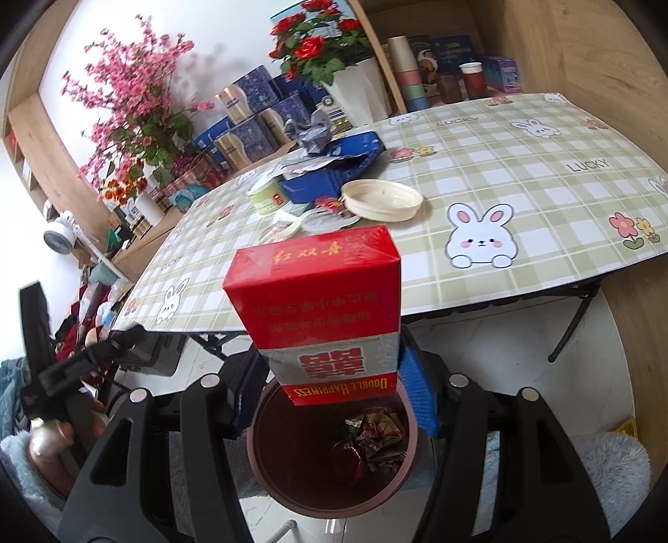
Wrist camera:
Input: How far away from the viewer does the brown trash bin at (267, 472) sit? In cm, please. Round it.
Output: Approx. 28 cm.
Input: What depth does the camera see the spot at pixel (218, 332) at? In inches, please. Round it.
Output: Approx. 11 in.
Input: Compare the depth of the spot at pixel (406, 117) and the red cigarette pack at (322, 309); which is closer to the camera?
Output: The red cigarette pack at (322, 309).
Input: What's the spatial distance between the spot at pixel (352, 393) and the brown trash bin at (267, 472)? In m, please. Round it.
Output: Approx. 0.31 m.
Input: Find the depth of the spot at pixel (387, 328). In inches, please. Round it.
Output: Approx. 3 in.
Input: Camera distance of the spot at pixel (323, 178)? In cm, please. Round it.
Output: Approx. 33 cm.
